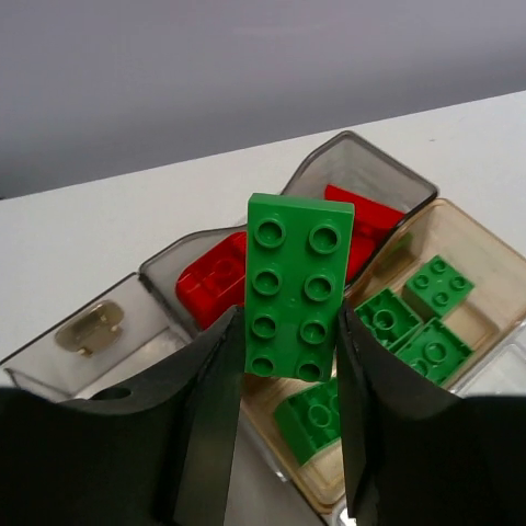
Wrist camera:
Is the green lego seen at <299, 238> positioned less than 8 centimeters from the arm's fingertips? Answer yes or no. yes
Is the green brick seen at <435, 351> further left than the gripper is? Answer yes or no. no
how far do the fingers have to go forward to get to the green brick seen at <435, 351>
Answer in cm. A rough figure will do. Just the number. 4
